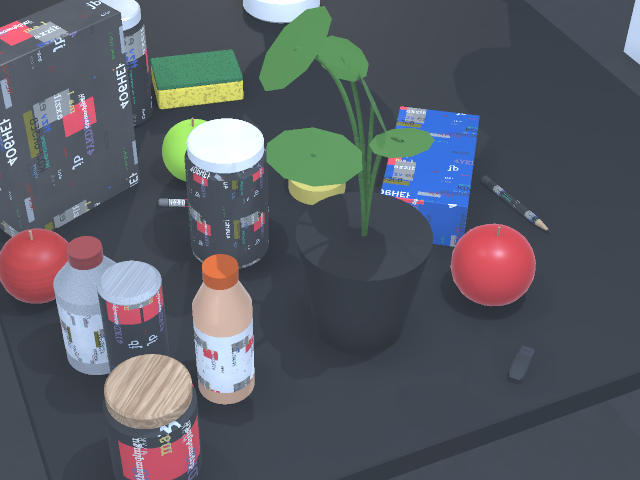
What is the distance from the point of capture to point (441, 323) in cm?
104.4

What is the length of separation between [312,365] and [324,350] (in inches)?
0.88

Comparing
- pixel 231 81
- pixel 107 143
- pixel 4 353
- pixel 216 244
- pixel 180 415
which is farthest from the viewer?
pixel 4 353

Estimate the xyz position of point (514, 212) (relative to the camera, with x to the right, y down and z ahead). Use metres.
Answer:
(0.212, -0.030, 1.175)

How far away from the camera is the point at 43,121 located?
1056mm

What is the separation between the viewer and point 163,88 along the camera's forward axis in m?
1.293

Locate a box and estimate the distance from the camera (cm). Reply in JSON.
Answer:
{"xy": [436, 171], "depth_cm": 113.6}

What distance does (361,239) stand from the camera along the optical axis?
0.965 meters

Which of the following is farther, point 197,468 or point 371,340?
point 371,340

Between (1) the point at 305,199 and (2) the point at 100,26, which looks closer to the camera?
(2) the point at 100,26

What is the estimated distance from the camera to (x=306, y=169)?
0.800 m

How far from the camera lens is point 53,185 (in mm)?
1106

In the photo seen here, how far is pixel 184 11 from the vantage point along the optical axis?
4.919 feet

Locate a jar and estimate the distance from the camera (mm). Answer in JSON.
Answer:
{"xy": [227, 191], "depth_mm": 1022}

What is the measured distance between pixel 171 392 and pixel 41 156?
354mm

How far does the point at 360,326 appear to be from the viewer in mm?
975

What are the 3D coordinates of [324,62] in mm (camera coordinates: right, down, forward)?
(4, -142, 864)

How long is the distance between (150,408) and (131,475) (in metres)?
0.074

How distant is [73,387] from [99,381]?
0.077 ft
